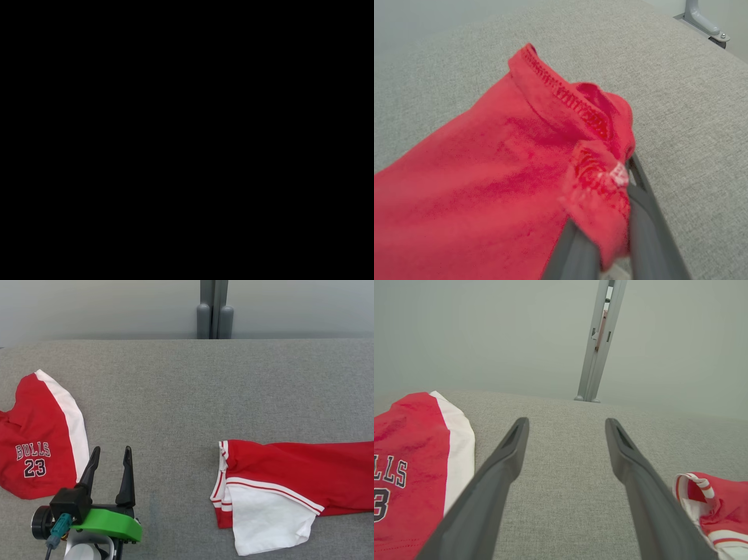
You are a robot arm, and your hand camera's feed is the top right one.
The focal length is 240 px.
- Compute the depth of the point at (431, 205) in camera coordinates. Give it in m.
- 0.157m.
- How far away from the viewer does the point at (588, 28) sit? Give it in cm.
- 27.4cm.
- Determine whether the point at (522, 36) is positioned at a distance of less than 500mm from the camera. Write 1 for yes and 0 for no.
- 1
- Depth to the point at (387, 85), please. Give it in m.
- 0.266m.
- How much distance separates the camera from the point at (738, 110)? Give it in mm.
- 162mm.
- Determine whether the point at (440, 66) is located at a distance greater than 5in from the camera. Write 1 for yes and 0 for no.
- 1
